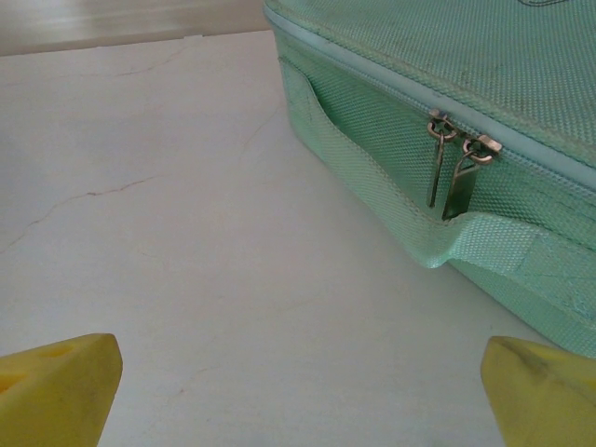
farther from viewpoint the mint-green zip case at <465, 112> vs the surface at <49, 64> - the surface at <49, 64>
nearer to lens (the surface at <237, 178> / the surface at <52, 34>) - the surface at <237, 178>
